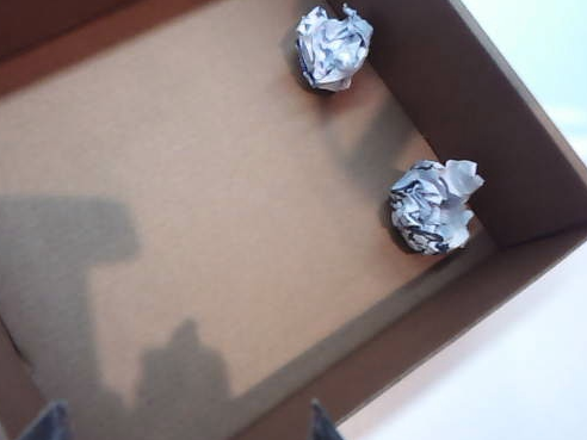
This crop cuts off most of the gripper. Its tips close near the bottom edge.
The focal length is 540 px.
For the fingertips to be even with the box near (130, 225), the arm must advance 129 millimeters.
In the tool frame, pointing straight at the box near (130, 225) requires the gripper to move down.
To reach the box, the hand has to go left.
